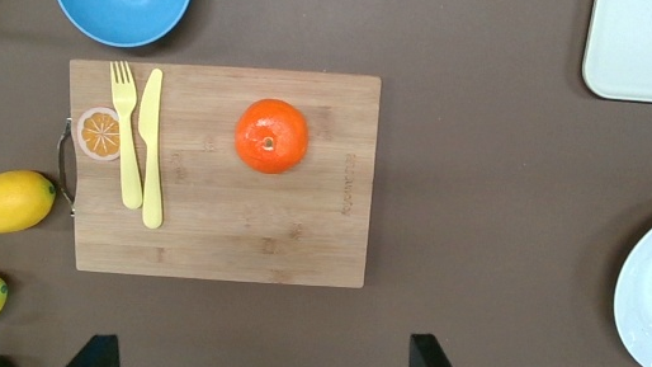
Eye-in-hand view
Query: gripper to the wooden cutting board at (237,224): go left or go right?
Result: left
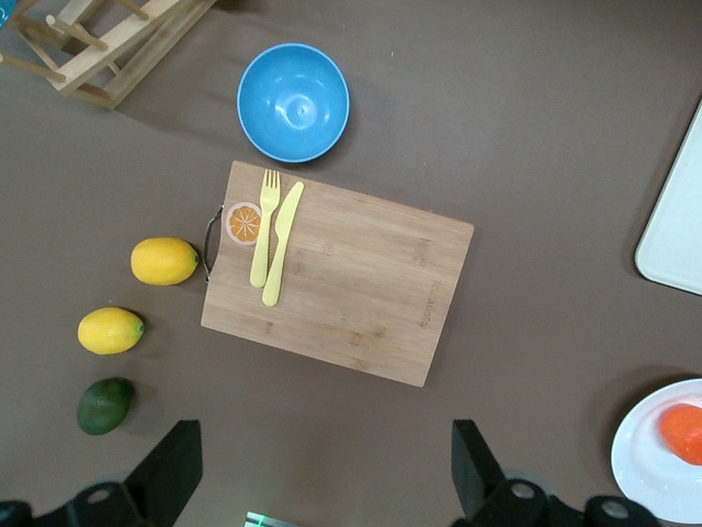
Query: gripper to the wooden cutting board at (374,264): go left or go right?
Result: right
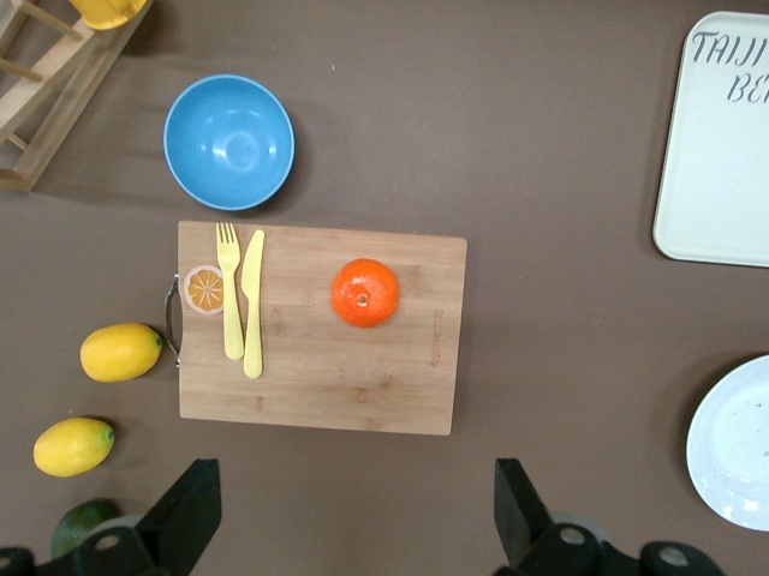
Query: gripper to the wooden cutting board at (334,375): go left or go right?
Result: left
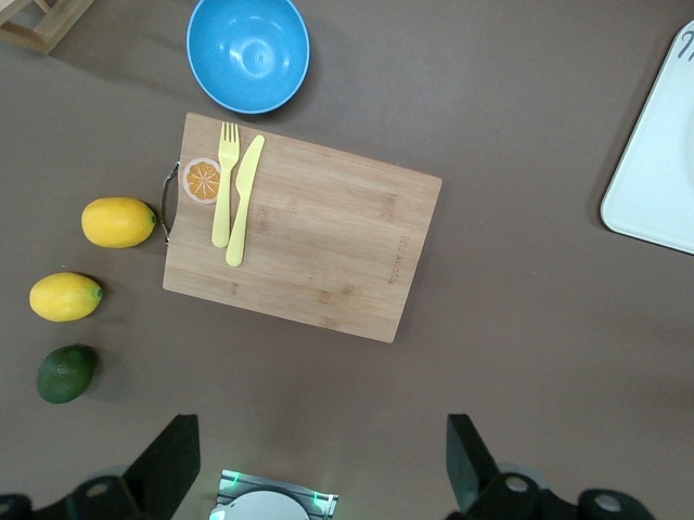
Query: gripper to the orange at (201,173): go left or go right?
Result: left
